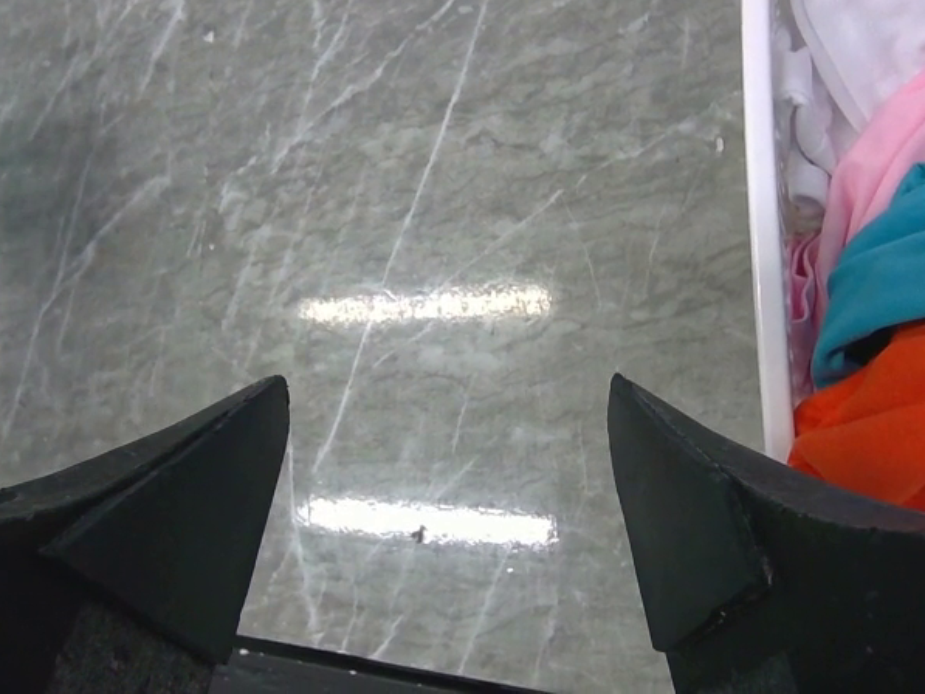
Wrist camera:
the cloth @ [873, 434] separation from fingertips ... 11.8 cm
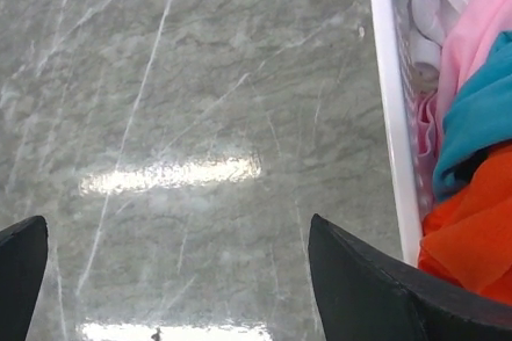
the cloth @ [488, 242] separation from fingertips ... 11.1 cm
